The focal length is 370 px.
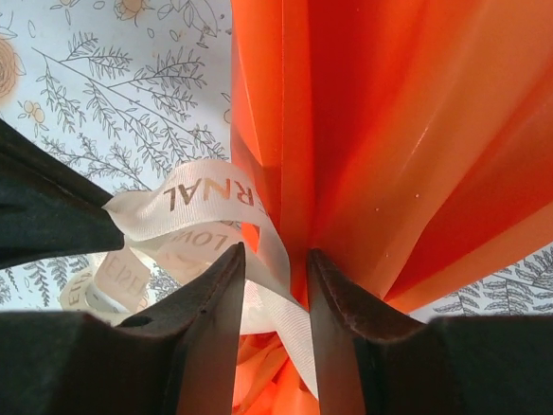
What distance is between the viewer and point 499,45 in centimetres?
9.4

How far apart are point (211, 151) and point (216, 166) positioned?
0.092 meters

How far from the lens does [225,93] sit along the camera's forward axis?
0.687 ft

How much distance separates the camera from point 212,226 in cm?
14.5

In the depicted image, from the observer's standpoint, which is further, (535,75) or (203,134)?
(203,134)

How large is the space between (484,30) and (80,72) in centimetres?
23.2

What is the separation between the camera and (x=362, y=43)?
12.2cm

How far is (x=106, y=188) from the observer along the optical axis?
245 mm

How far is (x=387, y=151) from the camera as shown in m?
0.114

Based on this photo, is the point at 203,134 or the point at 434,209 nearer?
the point at 434,209

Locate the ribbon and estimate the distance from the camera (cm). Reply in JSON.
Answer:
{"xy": [211, 194], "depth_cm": 12.4}

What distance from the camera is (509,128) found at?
0.115m

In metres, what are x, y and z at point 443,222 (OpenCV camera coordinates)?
(0.060, 0.005, 0.134)

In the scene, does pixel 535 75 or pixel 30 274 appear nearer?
pixel 535 75

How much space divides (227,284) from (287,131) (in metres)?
0.054

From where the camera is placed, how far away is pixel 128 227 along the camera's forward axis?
0.133 metres

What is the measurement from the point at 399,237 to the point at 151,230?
8.3 cm

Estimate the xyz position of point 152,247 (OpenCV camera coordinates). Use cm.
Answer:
(-4.7, 1.5, 14.1)
